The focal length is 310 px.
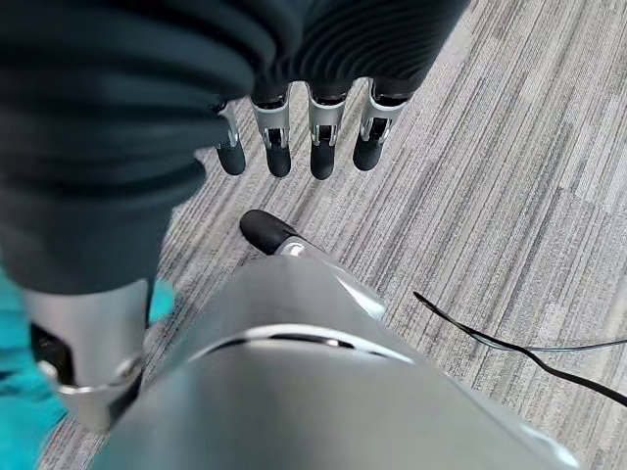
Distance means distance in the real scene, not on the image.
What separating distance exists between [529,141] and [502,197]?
0.13 m

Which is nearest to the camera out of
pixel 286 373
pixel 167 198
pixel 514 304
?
pixel 167 198

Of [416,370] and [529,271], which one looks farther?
[529,271]

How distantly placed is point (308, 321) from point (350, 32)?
9.0 cm

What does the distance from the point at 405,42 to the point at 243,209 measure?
51.2 centimetres

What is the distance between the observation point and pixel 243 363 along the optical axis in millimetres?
97

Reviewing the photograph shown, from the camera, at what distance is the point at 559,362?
0.57 m

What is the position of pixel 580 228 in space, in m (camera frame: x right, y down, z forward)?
(0.555, -0.042, 0.608)

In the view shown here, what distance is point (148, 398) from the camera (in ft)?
0.30

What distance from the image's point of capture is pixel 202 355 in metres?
0.11

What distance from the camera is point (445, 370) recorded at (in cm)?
56.3

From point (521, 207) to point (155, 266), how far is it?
712mm

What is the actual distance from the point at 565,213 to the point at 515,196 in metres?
0.11

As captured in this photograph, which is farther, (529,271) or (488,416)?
(529,271)

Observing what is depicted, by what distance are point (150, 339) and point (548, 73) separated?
941 mm

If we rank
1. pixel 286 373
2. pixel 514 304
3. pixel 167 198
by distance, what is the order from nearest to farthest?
pixel 167 198
pixel 286 373
pixel 514 304

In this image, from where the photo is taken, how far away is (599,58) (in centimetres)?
65.1

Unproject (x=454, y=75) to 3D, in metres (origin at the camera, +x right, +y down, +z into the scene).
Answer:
(0.319, -0.357, 0.636)

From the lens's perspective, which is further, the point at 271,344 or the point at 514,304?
the point at 514,304

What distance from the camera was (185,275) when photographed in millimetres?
543

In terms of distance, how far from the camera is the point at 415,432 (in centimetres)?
7.5

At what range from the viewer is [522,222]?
0.60 metres

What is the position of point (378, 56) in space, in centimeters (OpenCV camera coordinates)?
(1.9, -4.7, 7.6)
